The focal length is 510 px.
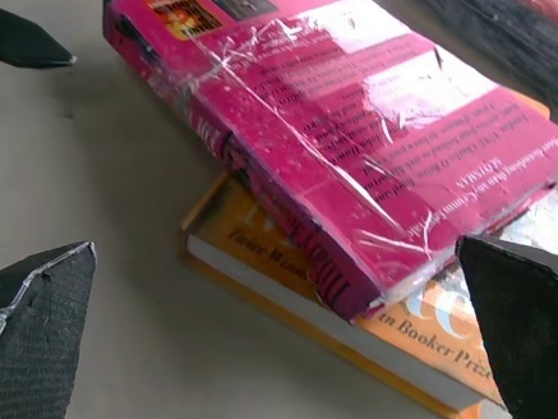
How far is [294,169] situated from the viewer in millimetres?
220

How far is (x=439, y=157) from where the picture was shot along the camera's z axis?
0.245 meters

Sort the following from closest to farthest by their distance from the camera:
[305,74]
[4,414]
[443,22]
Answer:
[4,414] → [305,74] → [443,22]

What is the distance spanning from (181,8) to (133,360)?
19.2cm

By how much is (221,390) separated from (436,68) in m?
0.207

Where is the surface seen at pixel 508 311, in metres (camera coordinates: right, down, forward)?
(0.038, 0.017, 0.088)

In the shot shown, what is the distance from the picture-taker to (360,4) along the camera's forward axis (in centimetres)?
31.9

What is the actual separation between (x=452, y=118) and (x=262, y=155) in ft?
0.353

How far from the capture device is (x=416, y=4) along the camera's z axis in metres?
0.459

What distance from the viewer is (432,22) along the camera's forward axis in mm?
446

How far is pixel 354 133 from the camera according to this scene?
0.242 m

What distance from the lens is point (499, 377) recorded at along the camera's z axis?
9.0 centimetres

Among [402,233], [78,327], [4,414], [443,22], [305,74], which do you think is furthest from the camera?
[443,22]

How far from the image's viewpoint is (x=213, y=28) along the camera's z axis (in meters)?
0.273

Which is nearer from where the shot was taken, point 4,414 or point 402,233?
point 4,414

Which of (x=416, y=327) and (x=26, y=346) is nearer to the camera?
(x=26, y=346)

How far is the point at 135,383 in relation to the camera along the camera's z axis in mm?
199

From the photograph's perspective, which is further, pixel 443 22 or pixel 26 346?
pixel 443 22

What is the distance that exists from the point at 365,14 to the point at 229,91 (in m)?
0.121

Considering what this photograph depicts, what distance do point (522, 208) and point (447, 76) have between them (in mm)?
83

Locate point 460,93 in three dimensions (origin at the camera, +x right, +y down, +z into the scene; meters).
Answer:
(0.097, -0.062, 0.279)

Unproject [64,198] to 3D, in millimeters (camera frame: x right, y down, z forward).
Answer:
(-107, -5, 242)

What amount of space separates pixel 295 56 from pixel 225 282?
126 mm
